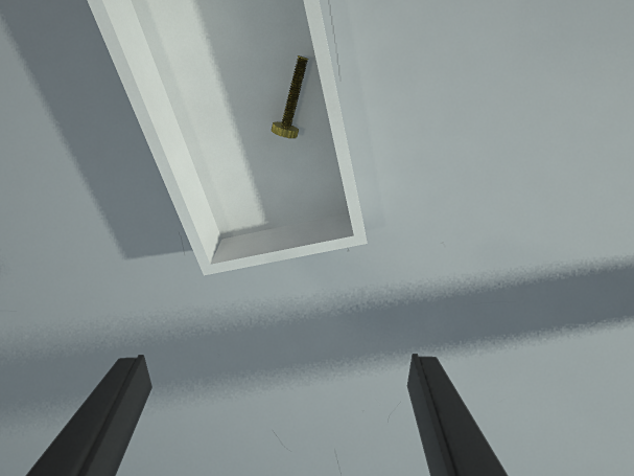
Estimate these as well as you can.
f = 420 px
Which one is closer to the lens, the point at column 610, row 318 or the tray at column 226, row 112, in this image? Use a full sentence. In the depth comparison of the point at column 610, row 318 and the tray at column 226, row 112, the closer one is the tray at column 226, row 112.
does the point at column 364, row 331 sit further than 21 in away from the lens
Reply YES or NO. NO
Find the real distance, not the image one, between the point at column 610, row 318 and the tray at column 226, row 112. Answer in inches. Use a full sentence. The real-world distance between the point at column 610, row 318 and the tray at column 226, row 112 is approximately 11.3 in.
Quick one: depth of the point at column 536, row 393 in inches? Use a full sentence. The estimated depth of the point at column 536, row 393 from the camera is 12.8 in.
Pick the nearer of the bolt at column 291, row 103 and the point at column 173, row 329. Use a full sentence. Of the bolt at column 291, row 103 and the point at column 173, row 329, the lower depth value goes to the bolt at column 291, row 103.
